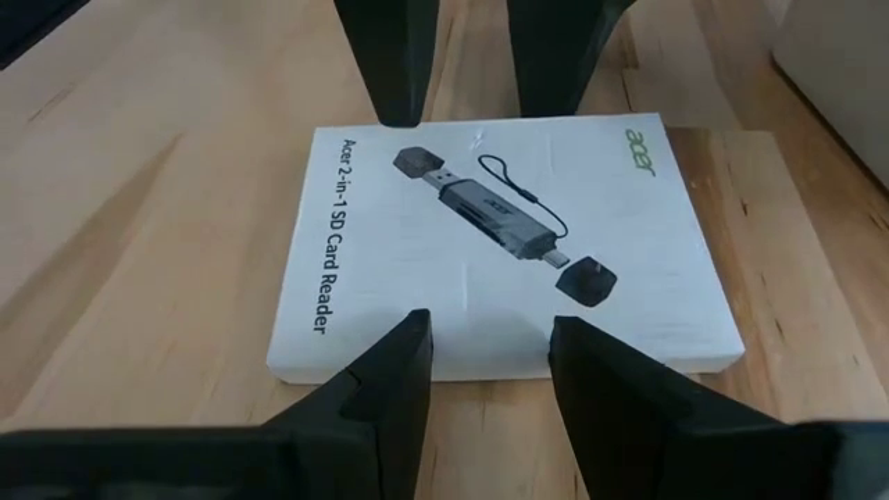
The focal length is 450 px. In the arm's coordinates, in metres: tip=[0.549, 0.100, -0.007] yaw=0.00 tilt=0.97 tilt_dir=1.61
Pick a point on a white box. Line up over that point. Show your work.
White box: pixel (409, 257)
Spot straight below the gripper: (496, 330)
Error right in the image ≈ -0.023 m
Error up in the image ≈ 0.021 m
Image right, in the arm's axes = (cos(yaw), sin(yaw)) = (cos(0.00), sin(0.00)) = (1.000, 0.000)
Image up, in the arm's axes = (-sin(yaw), cos(yaw)) = (0.000, 1.000)
Move = error right × image right + error up × image up = -0.023 × (1.000, 0.000) + 0.021 × (0.000, 1.000) = (-0.023, 0.021) m
New position = tip + move = (0.549, 0.100) + (-0.023, 0.021) = (0.526, 0.121) m
Distance to move = √((-0.023)² + 0.021²) = 0.031 m
Lined up to begin with (within 0.02 m)? 0.031 ≥ 0.02, so no
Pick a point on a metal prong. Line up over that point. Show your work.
Metal prong: pixel (553, 257)
Spot straight below the gripper: (496, 330)
Error right in the image ≈ 0.016 m
Error up in the image ≈ 0.020 m
Image right, in the arm's axes = (cos(yaw), sin(yaw)) = (cos(0.00), sin(0.00)) = (1.000, 0.000)
Image up, in the arm's axes = (-sin(yaw), cos(yaw)) = (0.000, 1.000)
Move = error right × image right + error up × image up = 0.016 × (1.000, 0.000) + 0.020 × (0.000, 1.000) = (0.016, 0.020) m
New position = tip + move = (0.549, 0.100) + (0.016, 0.020) = (0.565, 0.120) m
Distance to move = √(0.016² + 0.020²) = 0.026 m
Lined up to begin with (within 0.02 m)? 0.026 ≥ 0.02, so no
